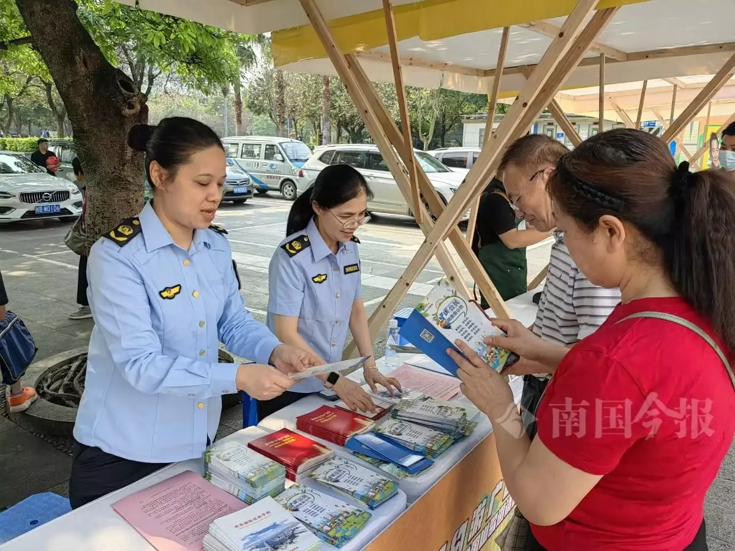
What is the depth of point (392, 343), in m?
2.420
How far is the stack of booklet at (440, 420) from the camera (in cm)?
161.5
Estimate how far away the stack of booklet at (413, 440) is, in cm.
150.9
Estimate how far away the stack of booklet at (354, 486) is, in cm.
129.7
